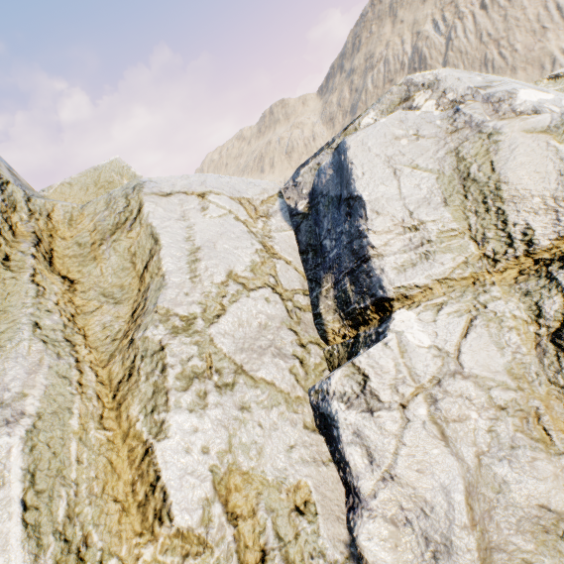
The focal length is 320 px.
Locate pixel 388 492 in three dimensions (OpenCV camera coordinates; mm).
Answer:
(1070, 2127, 3154)

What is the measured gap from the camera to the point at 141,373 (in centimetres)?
367

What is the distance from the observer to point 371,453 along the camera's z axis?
3353 millimetres

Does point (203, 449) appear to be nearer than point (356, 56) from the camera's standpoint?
Yes

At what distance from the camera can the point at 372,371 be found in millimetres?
3671

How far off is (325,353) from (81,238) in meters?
4.57

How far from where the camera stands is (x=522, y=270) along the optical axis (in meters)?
3.81

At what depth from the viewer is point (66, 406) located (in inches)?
123

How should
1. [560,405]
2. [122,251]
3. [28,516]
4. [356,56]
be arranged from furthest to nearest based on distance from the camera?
1. [356,56]
2. [122,251]
3. [560,405]
4. [28,516]

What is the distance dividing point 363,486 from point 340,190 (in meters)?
4.26

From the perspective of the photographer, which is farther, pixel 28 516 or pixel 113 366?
pixel 113 366

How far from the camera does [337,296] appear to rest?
5.12 m

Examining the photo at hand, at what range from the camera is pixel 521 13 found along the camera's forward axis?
4661 cm

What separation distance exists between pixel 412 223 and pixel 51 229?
5.80 metres

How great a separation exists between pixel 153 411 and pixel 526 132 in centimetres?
577

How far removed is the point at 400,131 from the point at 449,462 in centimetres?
463

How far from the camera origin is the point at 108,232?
548 cm

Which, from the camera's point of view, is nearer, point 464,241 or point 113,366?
point 113,366

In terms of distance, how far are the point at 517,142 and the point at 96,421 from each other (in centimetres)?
615

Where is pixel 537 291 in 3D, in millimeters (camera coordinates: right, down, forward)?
(2841, 116, 3577)

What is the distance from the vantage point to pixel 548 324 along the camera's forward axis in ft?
11.2

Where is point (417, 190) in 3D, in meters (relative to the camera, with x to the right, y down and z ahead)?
(1.94, -1.30, 4.61)

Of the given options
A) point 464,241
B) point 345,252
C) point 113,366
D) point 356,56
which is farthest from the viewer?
point 356,56
